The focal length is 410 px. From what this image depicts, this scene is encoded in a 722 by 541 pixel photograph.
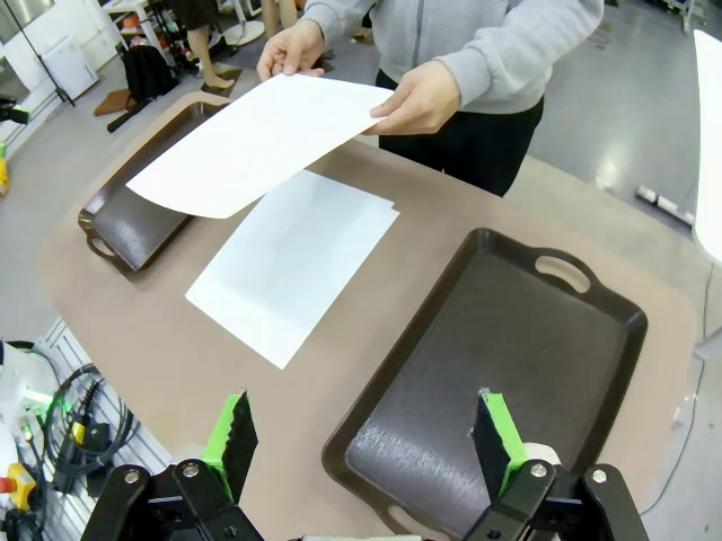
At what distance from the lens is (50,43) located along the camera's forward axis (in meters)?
2.58

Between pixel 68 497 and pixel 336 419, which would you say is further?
pixel 68 497

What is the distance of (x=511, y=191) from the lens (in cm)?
168.6

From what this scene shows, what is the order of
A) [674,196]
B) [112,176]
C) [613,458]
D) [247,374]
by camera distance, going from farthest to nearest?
[674,196]
[112,176]
[247,374]
[613,458]

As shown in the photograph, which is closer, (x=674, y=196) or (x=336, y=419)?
(x=336, y=419)

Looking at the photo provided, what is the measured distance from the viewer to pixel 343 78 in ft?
7.33

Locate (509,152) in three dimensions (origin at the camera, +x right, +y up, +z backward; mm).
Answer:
(319, 285, -820)

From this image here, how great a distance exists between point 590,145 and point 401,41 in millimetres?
1606

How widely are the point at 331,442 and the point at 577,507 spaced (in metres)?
0.40

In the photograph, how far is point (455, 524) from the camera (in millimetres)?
399

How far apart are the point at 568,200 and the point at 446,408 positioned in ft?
4.95

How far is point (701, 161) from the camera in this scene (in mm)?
611

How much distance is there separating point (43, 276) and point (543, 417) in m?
0.95

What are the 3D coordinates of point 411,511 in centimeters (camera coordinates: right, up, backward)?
(5.5, -26.2, -41.5)

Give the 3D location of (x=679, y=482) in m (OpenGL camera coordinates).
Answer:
(1.146, -0.725, -1.015)

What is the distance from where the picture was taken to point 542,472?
90 mm

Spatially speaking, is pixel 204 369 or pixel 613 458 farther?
pixel 204 369

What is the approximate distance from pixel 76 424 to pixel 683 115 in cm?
313.2

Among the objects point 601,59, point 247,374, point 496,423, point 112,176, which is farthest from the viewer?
point 601,59

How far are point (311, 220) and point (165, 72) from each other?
2736 mm

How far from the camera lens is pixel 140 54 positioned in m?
2.28

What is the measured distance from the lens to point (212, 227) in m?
0.66

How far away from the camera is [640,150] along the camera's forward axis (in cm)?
172.3
